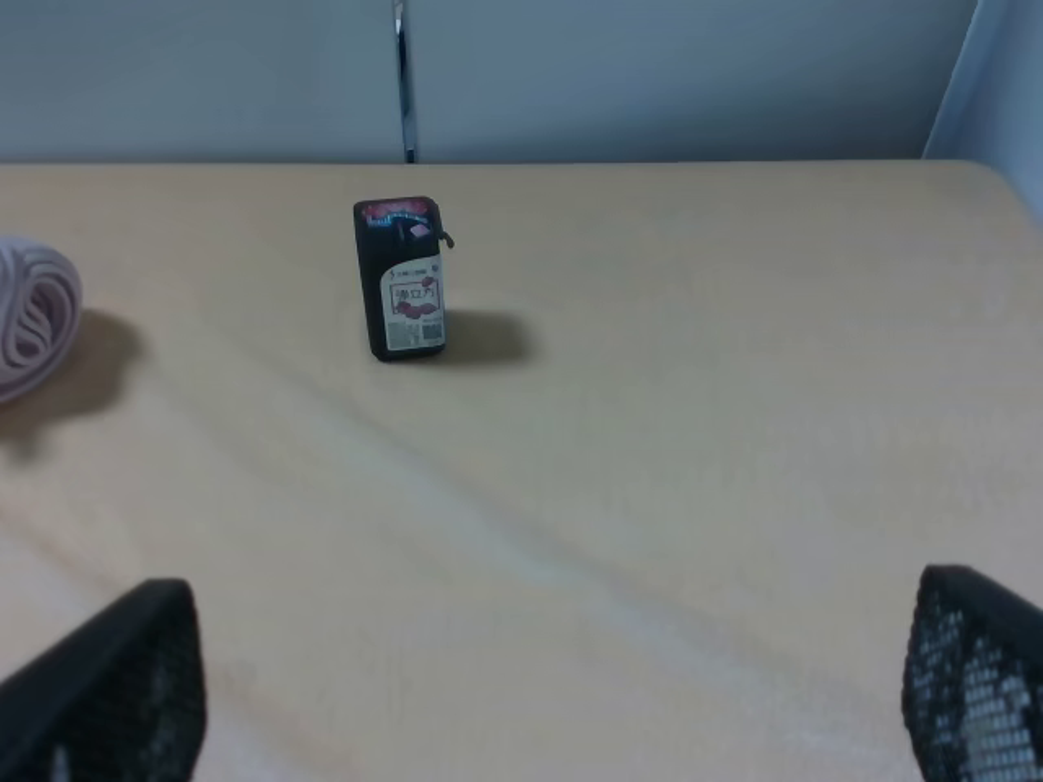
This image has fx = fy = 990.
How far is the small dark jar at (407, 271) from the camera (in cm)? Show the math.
Real span ≈ 8.5 cm
Edges: (399, 200), (418, 355)
Span in pixels = √((418 − 399)² + (355 − 200)²) = 156 px
Depth = focal length × real span / span in pixels = 990 × 8.5 / 156 = 53.9 cm
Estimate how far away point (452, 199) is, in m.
0.653
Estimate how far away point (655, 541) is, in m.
0.461
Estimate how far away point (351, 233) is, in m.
0.620
